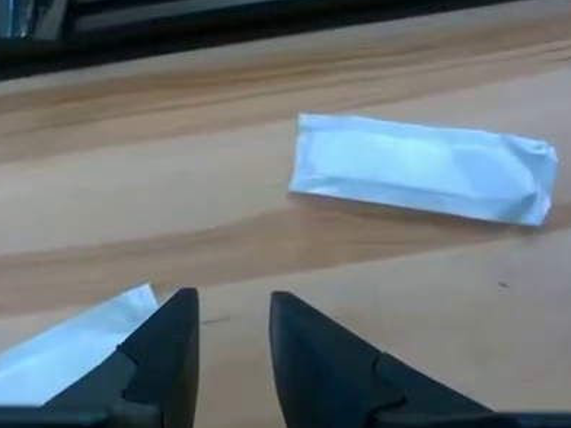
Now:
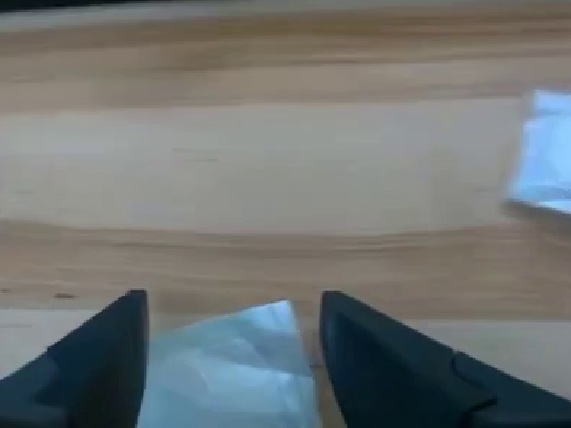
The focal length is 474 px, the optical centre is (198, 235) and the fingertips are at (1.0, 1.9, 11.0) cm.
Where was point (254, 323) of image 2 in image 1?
[128, 303]
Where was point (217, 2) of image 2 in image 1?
[75, 73]
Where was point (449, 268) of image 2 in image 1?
[258, 243]
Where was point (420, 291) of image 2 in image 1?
[240, 262]
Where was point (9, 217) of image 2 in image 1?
out of view
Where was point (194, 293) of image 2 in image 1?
[87, 289]
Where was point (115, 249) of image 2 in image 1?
[24, 268]
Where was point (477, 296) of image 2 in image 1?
[277, 259]
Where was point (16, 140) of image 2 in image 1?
out of view
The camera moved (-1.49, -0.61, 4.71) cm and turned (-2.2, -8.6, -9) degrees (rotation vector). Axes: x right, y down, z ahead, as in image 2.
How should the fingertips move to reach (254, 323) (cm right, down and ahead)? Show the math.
Match in image 1: (128, 303)
Lens distortion: small
With the camera's turn undone = (128, 303) rotated by (2.2, 8.6, 9) degrees = (191, 278)
Parallax in x = 191 - 254 = -63 px
Pixels from centre = 191 - 198 = -7 px
Depth = (focal length · move right - pixels from centre · move ahead) / parallax = (474 · (-1.49) - (-7) · 4.71) / (-63) = (-706.26 - (-32.97)) / (-63) = -673.29 / (-63) = 10.7 cm
Right of the camera = (x - centre x) · depth / focal length = (254 - 198) · 10.7 / 474 = 1.3 cm
Down from the camera = (y - centre y) · depth / focal length = (323 - 235) · 10.7 / 474 = 2.0 cm
Offset = (right, down, depth) - fingertips = (1.3, 2.0, 10.7) - (1.0, 1.9, 11.0) = (0.3, 0.1, -0.3) cm
If I closed now, would that point be between the fingertips? yes
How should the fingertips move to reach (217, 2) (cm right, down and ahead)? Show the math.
Match in image 1: (75, 73)
Lens distortion: small
With the camera's turn undone = (75, 73) rotated by (2.2, 8.6, 9) degrees = (175, 45)
Parallax in y = 45 - 2 = 43 px
Pixels from centre = 45 - 235 = -190 px
Depth = (focal length · move down - pixels from centre · move ahead) / parallax = (474 · (-0.61) - (-190) · 4.71) / 43 = (-289.14 - (-894.9)) / 43 = 605.76 / 43 = 14.1 cm
Right of the camera = (x - centre x) · depth / focal length = (217 - 198) · 14.1 / 474 = 0.6 cm
Down from the camera = (y - centre y) · depth / focal length = (2 - 235) · 14.1 / 474 = -6.9 cm
Offset = (right, down, depth) - fingertips = (0.6, -6.9, 14.1) - (1.0, 1.9, 11.0) = (-0.4, -8.8, 3.1) cm
If I closed now, would that point be between the fingertips? no
